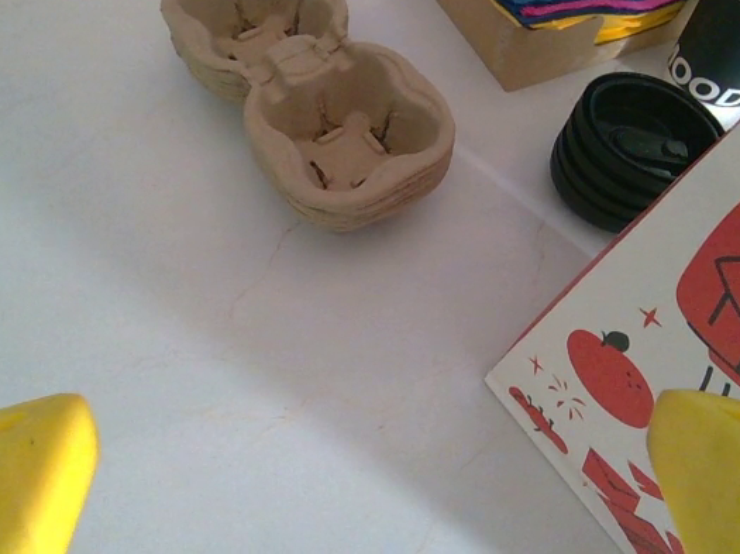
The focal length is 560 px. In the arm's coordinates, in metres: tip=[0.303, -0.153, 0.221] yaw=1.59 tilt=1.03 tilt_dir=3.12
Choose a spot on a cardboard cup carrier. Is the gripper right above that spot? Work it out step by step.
Cardboard cup carrier: at (312, 89)
Where the gripper would land: (344, 520)
Offset right in the image ~ -0.024 m
Offset up in the image ~ 0.219 m
Image right, in the arm's axes = (cos(yaw), sin(yaw)) = (cos(1.59), sin(1.59)) = (-0.019, 1.000)
Image up, in the arm's axes = (-sin(yaw), cos(yaw)) = (-1.000, -0.019)
Move = offset right * image right + offset up * image up = -0.024 * (-0.019, 1.000) + 0.219 * (-1.000, -0.019) = (-0.219, -0.028) m
Target = tip + move = (0.303, -0.153) + (-0.219, -0.028) = (0.084, -0.181) m
Distance to move = sqrt((-0.219)**2 + (-0.028)**2) = 0.221 m
Lined up (within 0.02 m)? 0.221 >= 0.02, so no
